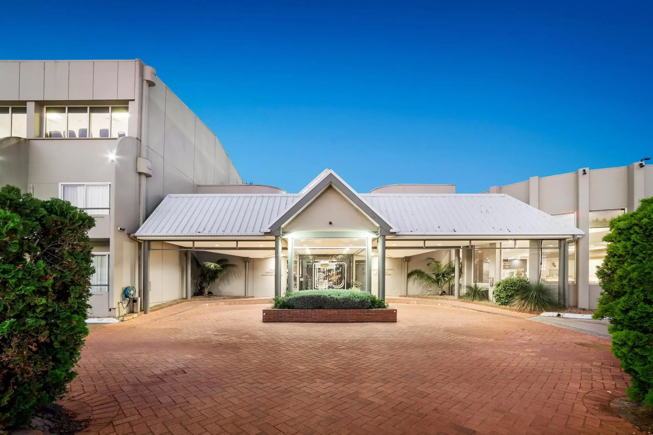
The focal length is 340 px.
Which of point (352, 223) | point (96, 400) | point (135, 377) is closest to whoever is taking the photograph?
point (96, 400)

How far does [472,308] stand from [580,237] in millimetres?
5439

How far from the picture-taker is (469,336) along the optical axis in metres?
9.73

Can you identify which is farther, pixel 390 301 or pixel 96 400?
pixel 390 301

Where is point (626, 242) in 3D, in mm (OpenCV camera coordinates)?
(4088, 339, 4688)

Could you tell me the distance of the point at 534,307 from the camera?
13.8 meters

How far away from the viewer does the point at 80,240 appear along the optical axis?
4379 millimetres

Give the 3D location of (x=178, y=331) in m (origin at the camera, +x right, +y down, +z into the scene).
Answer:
(-4.51, 3.48, 10.48)

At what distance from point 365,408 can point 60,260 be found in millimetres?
4413

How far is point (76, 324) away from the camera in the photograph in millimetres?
4152

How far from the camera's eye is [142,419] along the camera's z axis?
4.55 m

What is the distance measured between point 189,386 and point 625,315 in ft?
21.5

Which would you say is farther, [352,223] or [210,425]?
[352,223]

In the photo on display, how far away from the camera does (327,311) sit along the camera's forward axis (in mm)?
11836

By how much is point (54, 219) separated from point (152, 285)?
41.9 ft

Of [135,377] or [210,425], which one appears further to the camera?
[135,377]

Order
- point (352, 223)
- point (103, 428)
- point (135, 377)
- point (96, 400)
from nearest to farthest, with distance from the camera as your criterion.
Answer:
point (103, 428) < point (96, 400) < point (135, 377) < point (352, 223)

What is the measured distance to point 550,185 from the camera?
1642 centimetres

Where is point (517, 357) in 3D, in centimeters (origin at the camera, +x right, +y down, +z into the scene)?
(421, 307, 758)

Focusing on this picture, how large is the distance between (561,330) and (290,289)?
918 cm

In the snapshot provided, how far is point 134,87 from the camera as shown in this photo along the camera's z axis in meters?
14.2

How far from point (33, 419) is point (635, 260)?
778cm

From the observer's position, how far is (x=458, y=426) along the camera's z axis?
4379 mm
